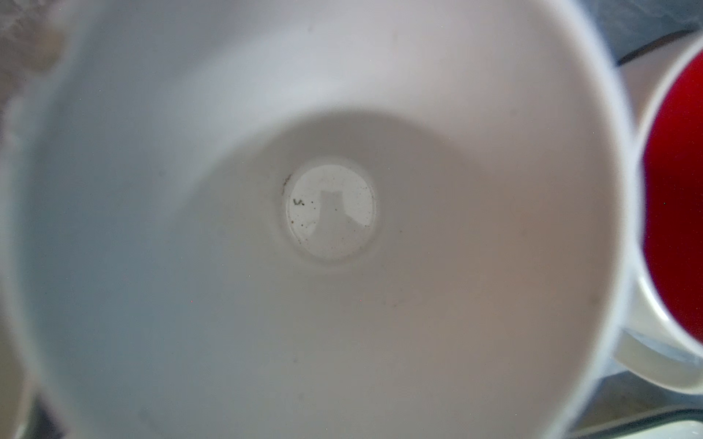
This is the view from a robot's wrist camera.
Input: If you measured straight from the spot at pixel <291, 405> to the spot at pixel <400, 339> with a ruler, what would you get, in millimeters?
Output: 35 millimeters.
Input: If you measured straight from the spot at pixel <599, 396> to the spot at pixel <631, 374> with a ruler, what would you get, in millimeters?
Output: 25 millimeters.
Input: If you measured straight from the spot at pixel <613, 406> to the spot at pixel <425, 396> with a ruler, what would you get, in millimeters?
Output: 192 millimeters.
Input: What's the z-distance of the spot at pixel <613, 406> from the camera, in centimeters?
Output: 16 centimeters.
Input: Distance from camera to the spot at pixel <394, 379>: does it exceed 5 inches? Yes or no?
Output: No.
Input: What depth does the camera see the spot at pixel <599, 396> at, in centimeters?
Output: 16 centimeters.
